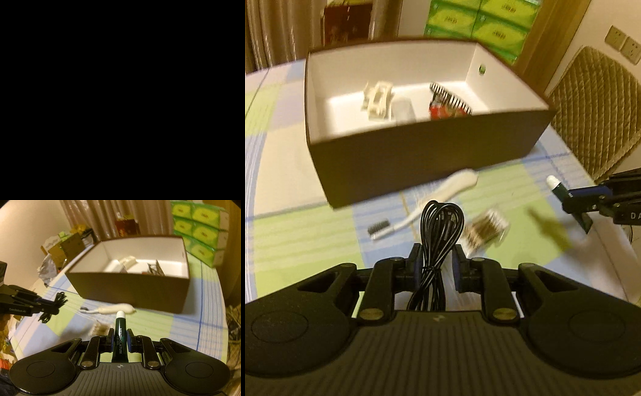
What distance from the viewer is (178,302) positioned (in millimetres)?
220

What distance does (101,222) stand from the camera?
1.200 meters

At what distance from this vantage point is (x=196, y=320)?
0.225 meters

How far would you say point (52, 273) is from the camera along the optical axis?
3.429 feet

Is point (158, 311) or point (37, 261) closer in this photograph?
point (158, 311)

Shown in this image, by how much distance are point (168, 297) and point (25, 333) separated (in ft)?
1.855

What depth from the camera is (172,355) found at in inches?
2.42

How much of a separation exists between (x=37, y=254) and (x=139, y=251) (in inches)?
56.69

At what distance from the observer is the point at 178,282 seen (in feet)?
0.585

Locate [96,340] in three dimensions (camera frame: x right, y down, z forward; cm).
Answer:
(-1.8, 2.9, 8.6)

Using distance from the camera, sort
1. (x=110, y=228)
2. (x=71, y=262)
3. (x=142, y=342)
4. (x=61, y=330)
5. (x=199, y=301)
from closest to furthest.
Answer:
(x=142, y=342) < (x=199, y=301) < (x=61, y=330) < (x=71, y=262) < (x=110, y=228)

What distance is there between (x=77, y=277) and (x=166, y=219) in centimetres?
102.6

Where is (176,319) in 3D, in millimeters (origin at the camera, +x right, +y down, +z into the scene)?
(138, 36, 245)

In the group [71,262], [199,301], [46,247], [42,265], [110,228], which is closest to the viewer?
[199,301]

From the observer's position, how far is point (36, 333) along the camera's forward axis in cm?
34.0

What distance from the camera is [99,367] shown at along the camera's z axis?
5.5cm

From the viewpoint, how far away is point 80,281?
30.0cm

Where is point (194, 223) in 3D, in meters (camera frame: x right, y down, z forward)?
(0.276, -0.300, 0.263)

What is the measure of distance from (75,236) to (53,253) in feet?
1.080

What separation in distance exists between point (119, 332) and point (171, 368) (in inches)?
3.07

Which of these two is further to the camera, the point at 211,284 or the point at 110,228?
the point at 110,228

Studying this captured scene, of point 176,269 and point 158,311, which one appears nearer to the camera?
point 158,311

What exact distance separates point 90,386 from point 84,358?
23mm
